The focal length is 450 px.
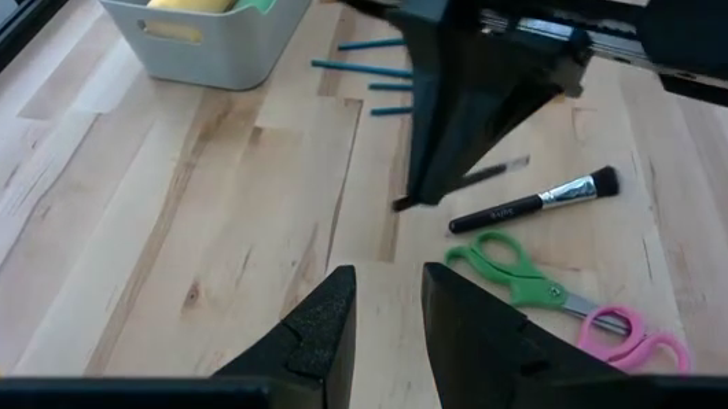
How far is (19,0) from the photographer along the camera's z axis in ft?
1.603

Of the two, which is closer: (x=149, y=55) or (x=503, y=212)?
(x=503, y=212)

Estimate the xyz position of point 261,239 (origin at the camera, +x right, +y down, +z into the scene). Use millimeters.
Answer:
(-72, 25, 312)

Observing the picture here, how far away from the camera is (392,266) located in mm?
299

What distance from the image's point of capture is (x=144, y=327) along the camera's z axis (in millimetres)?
275

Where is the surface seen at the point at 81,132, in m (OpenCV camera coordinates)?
(-0.245, -0.062, 0.375)

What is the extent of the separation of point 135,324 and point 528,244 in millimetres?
263

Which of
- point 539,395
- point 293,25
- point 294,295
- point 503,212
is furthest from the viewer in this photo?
point 293,25

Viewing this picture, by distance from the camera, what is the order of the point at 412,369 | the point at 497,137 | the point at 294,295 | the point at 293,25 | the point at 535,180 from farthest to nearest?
the point at 293,25 → the point at 535,180 → the point at 294,295 → the point at 412,369 → the point at 497,137

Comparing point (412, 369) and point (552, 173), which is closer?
point (412, 369)

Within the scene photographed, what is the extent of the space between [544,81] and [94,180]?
0.333 metres

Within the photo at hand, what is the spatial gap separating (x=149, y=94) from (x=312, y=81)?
15.1cm

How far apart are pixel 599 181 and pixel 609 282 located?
0.246 ft

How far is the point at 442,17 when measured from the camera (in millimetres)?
167

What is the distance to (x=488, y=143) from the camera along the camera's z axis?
188 millimetres

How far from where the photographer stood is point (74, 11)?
48.0cm

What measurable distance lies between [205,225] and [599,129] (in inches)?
12.61

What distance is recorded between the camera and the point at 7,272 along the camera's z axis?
0.979 feet

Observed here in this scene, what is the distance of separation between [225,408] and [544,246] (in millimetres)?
302

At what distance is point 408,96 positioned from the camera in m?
0.394

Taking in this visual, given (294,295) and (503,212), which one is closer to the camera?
(294,295)

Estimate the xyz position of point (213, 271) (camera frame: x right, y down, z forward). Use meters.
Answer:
(-0.102, 0.045, 0.298)

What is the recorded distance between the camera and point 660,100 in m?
0.385
